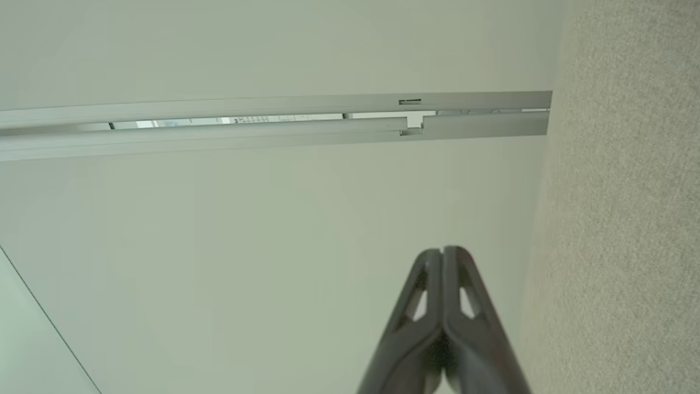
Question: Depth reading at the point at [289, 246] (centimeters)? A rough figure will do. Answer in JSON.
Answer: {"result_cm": 87}

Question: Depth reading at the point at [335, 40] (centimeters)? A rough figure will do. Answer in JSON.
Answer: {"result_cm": 68}

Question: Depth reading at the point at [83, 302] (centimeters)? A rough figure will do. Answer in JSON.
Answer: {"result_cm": 97}

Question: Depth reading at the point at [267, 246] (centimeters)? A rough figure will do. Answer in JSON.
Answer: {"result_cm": 87}

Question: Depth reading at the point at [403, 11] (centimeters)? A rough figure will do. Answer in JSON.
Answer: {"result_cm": 66}

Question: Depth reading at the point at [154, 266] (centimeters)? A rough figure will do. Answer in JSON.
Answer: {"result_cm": 91}

